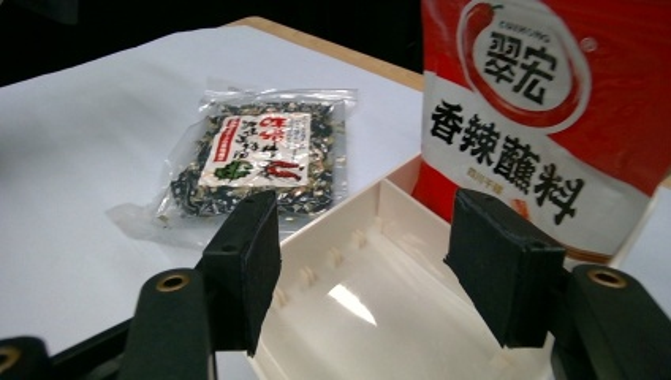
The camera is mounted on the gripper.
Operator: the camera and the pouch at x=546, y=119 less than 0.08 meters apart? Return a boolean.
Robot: false
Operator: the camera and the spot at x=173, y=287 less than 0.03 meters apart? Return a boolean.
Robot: false
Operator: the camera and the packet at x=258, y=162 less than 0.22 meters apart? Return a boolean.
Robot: false
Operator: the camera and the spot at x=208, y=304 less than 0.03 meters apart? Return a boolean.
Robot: false
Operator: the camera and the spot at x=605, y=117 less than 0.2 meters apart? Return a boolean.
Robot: true
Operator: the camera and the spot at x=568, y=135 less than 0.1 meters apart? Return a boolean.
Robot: false
